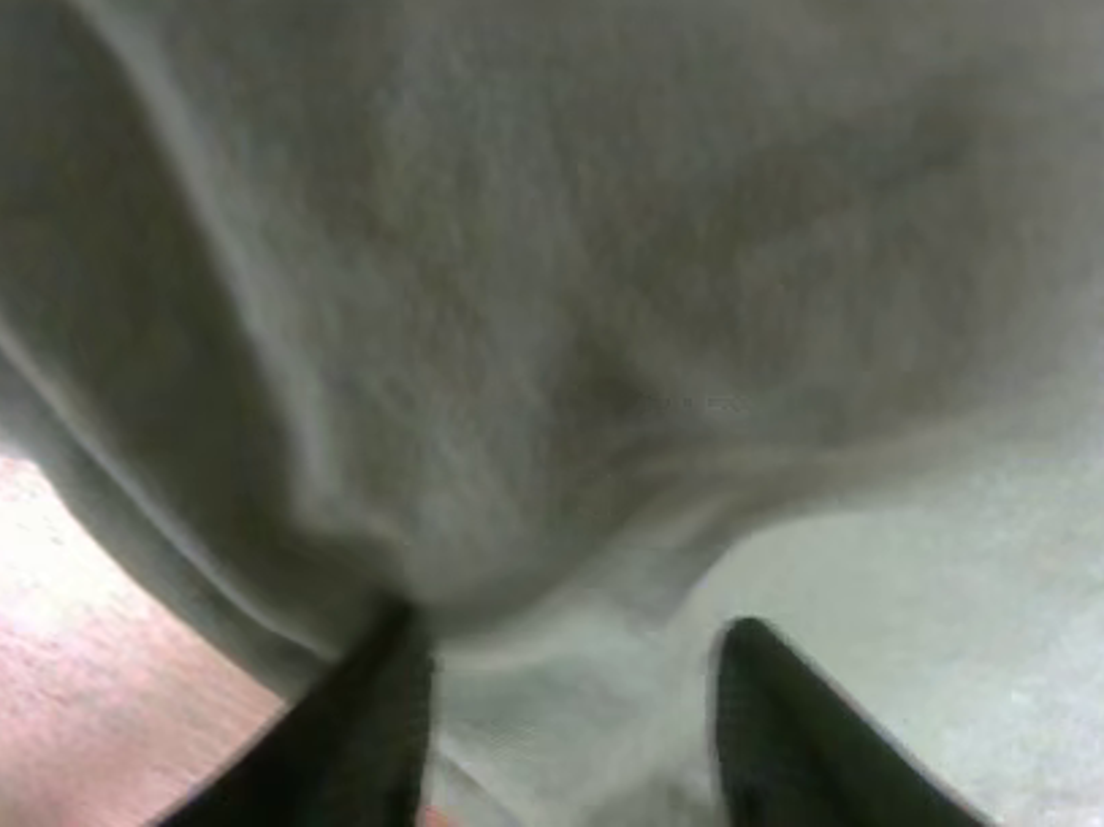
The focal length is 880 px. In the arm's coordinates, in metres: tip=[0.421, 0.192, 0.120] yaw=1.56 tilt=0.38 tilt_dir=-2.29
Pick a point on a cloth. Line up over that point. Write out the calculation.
Cloth: pixel (611, 248)
Where the gripper would land: (723, 390)
Offset right in the image ≈ -0.028 m
Offset up in the image ≈ 0.034 m
Image right, in the arm's axes = (cos(yaw), sin(yaw)) = (cos(1.56), sin(1.56)) = (0.011, 1.000)
Image up, in the arm's axes = (-sin(yaw), cos(yaw)) = (-1.000, 0.011)
Move = offset right × image right + offset up × image up = -0.028 × (0.011, 1.000) + 0.034 × (-1.000, 0.011) = (-0.034, -0.028) m
Target = tip + move = (0.421, 0.192) + (-0.034, -0.028) = (0.387, 0.164) m
Distance to move = √((-0.034)² + (-0.028)²) = 0.044 m
Lined up before moving (within 0.02 m)? 0.044 ≥ 0.02, so no
